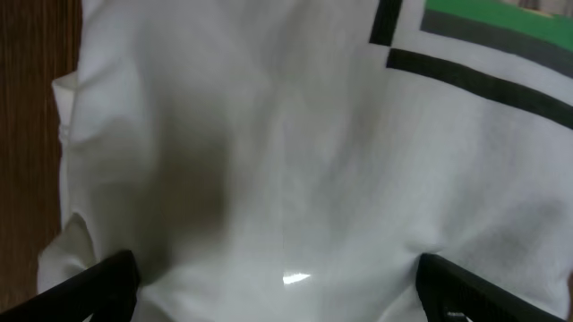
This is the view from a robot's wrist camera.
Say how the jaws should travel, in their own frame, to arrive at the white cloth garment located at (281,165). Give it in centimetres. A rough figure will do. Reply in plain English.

That's 0 centimeters to the left, 3 centimeters up and 1 centimeter forward.

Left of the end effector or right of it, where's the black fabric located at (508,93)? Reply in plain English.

Pretty sure it's right.

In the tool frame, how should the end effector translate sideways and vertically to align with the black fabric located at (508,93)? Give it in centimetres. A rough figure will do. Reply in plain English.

In the gripper's own frame, pointing the fingers straight at the black fabric located at (508,93) calls for a shift of 7 centimeters to the right and 5 centimeters up.

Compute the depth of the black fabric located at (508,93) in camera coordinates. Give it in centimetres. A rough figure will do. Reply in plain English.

About 9 centimeters.

